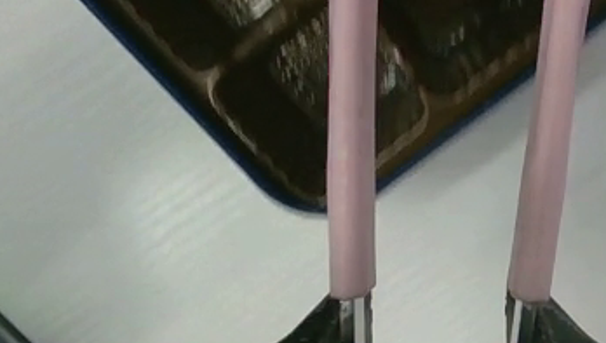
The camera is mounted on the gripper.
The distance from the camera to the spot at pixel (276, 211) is 0.260 meters.
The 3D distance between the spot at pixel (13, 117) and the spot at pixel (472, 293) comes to 0.162 meters.
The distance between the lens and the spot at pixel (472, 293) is 0.260 meters.
